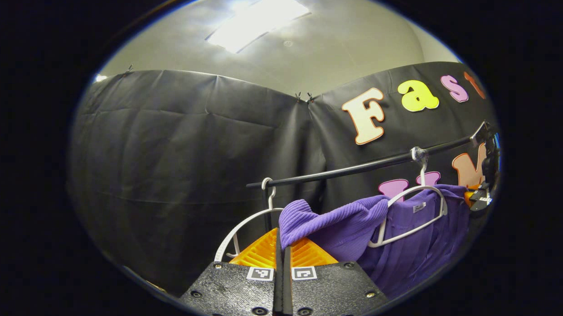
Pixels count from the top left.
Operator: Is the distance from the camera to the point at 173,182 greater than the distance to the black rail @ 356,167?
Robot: yes
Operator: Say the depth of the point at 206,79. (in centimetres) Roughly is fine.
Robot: about 59 cm
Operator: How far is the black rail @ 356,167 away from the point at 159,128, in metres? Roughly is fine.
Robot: about 0.63 m
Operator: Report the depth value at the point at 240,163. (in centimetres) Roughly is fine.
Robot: about 54 cm
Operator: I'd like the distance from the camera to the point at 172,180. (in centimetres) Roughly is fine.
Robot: about 37 cm
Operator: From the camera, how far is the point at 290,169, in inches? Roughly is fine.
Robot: about 27 in
